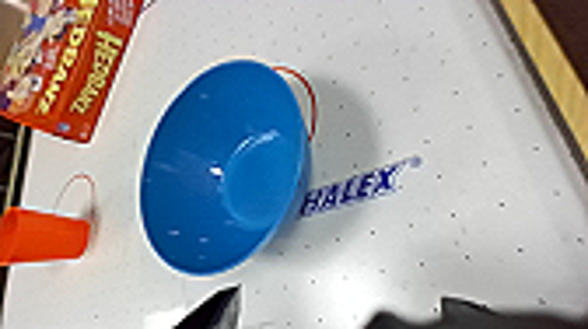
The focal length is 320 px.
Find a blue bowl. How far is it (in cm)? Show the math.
Position in the image: (222, 180)
Edges: (167, 113), (279, 224)
Span in pixels = sqrt((279 - 167)^2 + (224 - 113)^2) = 158 px
Actual span ≈ 14.0 cm
Depth = focal length * actual span / span in pixels = 320 * 14.0 / 158 = 28.4 cm
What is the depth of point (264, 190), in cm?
27.4
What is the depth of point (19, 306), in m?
0.478
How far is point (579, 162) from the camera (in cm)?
16.2
